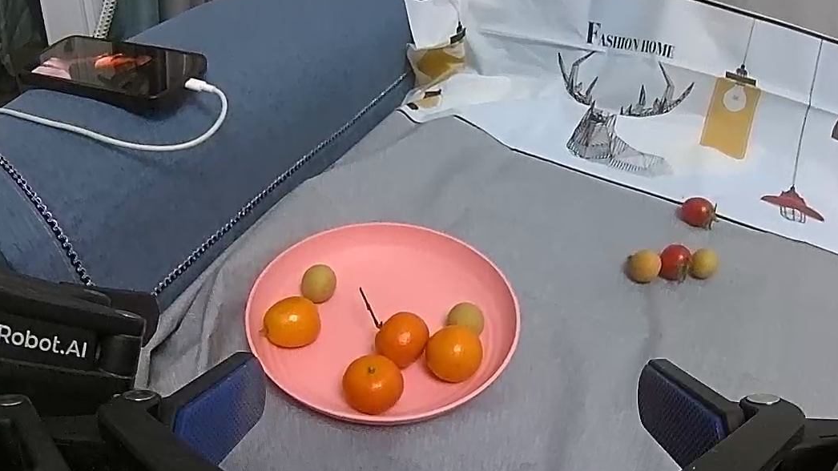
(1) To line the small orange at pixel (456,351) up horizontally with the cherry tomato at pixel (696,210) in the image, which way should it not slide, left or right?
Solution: Left
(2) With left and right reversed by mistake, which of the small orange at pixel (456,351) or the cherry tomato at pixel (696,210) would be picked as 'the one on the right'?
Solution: The small orange
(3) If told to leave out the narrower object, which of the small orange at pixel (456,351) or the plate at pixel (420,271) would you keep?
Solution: The plate
